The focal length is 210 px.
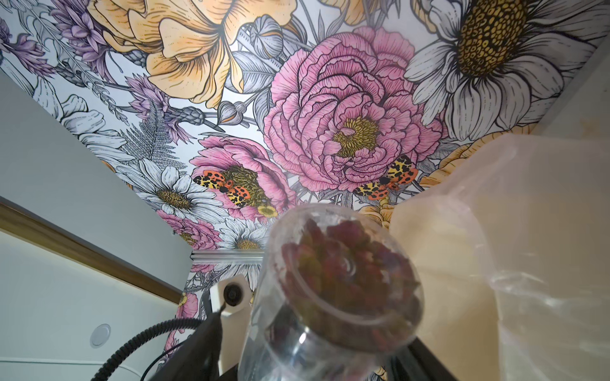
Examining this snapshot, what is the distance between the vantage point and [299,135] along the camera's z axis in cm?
44.2

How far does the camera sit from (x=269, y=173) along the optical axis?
1.746ft

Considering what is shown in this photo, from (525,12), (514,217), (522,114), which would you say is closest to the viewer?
(514,217)

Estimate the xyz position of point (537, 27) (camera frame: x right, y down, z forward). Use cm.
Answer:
(32.3, -21.7, 29.0)

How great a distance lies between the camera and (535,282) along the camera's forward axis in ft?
0.31

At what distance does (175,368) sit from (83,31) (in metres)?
0.49

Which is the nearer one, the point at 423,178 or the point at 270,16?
the point at 270,16

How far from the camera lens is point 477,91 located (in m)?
0.35

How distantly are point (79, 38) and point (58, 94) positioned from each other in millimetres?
149

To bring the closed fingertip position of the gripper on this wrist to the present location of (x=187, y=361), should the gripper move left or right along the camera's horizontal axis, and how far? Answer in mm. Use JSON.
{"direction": "left", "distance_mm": 36}

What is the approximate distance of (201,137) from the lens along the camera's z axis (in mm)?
463

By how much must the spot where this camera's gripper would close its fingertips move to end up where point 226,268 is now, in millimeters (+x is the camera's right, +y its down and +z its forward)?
(-291, 207, 756)

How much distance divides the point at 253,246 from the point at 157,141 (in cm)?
47.8

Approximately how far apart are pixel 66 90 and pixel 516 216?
65.9cm

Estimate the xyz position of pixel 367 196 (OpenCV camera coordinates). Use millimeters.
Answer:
(183, -7, 570)

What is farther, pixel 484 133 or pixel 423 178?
pixel 423 178

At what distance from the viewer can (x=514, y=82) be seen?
341 mm

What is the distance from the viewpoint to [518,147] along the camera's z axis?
11.6 cm

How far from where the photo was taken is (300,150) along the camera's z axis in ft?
1.54

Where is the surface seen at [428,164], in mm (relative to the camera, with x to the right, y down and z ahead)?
(289, -72, 477)

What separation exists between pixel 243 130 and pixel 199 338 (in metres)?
0.42

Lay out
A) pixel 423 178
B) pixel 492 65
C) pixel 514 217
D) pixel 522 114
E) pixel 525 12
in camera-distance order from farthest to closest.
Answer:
1. pixel 423 178
2. pixel 522 114
3. pixel 492 65
4. pixel 525 12
5. pixel 514 217

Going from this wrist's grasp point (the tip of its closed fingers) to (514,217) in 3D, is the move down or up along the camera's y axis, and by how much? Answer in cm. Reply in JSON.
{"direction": "up", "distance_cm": 4.2}

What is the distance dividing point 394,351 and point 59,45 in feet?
1.89

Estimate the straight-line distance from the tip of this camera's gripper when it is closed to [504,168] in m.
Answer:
0.13

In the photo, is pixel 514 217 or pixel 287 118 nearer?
pixel 514 217

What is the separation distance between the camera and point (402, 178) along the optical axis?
20.18 inches
